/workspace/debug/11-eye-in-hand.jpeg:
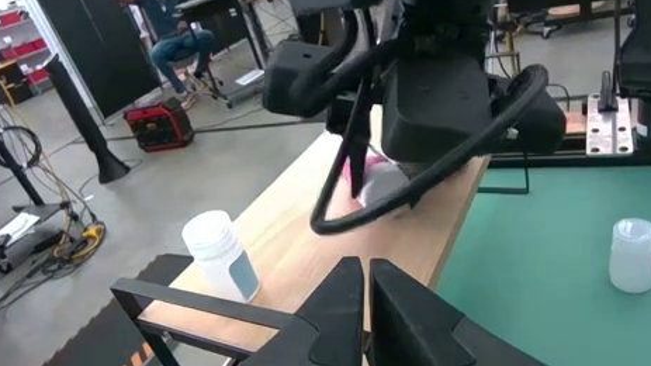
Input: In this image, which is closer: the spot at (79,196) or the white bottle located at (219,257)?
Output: The white bottle located at (219,257).
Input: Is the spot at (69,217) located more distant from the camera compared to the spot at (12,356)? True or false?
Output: True.
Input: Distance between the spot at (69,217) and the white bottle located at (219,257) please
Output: Approx. 10.1 feet.
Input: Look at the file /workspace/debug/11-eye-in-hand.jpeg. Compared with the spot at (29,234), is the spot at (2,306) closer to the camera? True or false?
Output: True.
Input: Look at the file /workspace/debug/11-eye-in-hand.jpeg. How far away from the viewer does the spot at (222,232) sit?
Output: Approx. 0.9 feet.
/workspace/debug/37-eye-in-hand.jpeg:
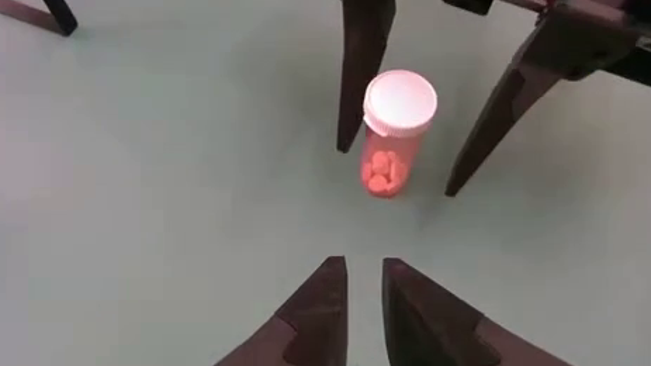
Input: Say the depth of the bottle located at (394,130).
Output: Approx. 0.5 feet.
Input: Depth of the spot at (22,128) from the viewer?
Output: Approx. 0.8 feet.
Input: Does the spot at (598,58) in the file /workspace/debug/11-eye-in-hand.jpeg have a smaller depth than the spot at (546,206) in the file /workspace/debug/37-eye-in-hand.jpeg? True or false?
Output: False.
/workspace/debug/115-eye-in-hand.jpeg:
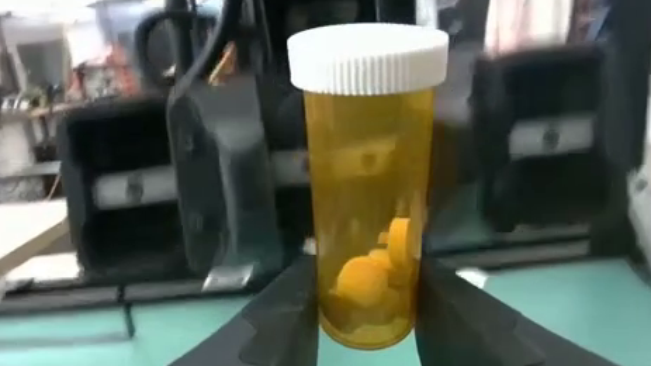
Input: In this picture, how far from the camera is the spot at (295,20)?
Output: Approx. 0.6 feet.
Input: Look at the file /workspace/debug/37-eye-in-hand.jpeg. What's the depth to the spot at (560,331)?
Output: Approx. 0.6 feet.
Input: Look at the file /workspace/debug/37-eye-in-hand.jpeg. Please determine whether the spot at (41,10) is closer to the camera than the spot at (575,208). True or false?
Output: False.
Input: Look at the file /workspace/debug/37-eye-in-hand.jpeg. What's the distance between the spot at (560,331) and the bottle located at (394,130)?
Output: Approx. 0.4 feet.
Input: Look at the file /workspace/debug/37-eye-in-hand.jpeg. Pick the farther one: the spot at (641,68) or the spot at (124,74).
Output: The spot at (124,74).
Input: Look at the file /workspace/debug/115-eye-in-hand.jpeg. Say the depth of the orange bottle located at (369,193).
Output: Approx. 0.3 feet.
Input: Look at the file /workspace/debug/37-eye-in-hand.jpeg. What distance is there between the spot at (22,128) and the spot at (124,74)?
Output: Approx. 0.2 feet.
